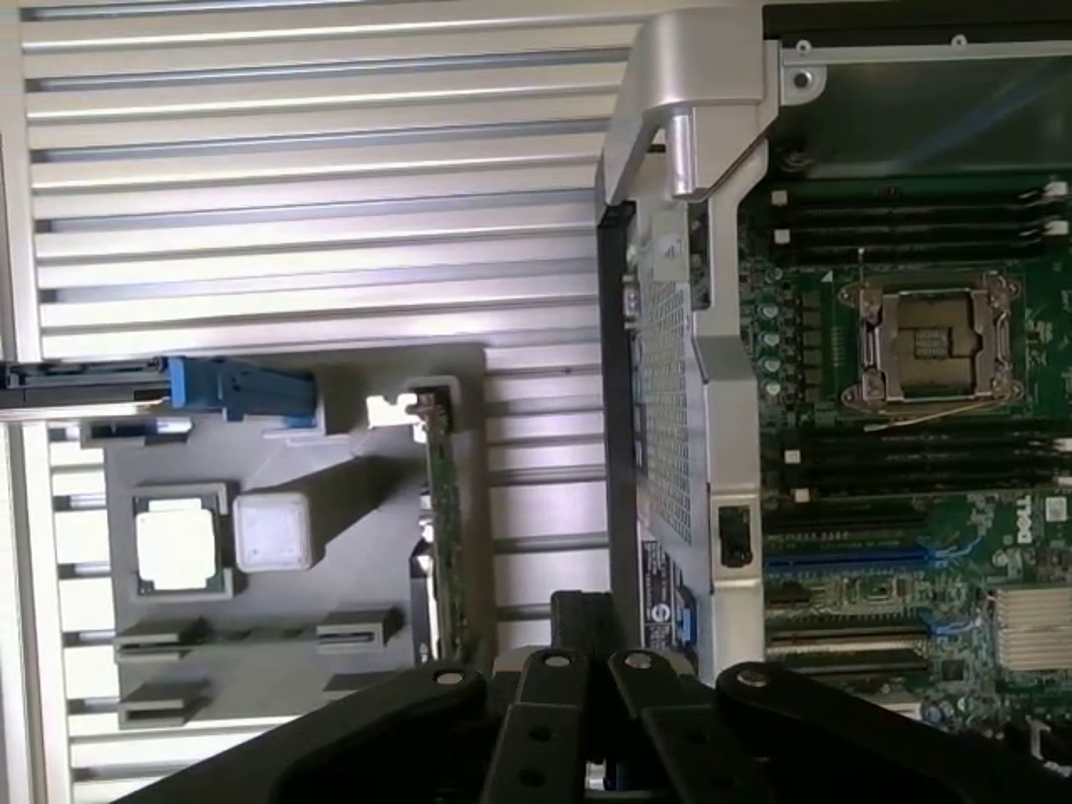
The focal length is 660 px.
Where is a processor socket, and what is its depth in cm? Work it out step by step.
Location: (935, 344)
Endpoints: (859, 347), (1008, 341)
Size in pixels = √((1008 − 859)² + (347 − 341)²) = 149 px
True size ≈ 8.3 cm
Distance = focal length × true size / size in pixels = 660 × 8.3 / 149 = 36.8 cm
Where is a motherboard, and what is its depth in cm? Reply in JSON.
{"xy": [907, 305], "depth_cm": 35.6}
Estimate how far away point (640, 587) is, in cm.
36.4
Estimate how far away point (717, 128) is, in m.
0.211
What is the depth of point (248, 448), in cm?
37.1
